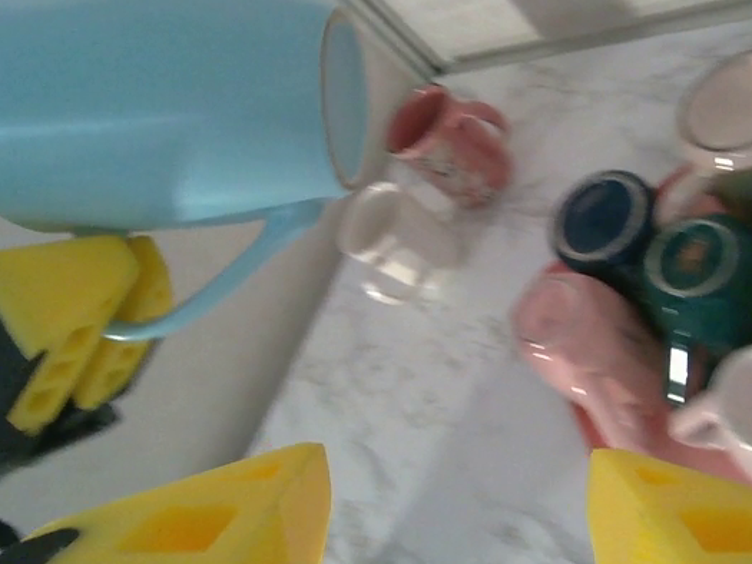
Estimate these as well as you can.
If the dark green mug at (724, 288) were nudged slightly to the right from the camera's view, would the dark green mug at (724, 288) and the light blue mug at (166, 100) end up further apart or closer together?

further apart

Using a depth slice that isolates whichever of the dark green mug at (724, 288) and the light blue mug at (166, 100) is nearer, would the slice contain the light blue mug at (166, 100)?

yes

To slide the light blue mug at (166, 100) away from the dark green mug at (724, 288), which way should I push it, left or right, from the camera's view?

left

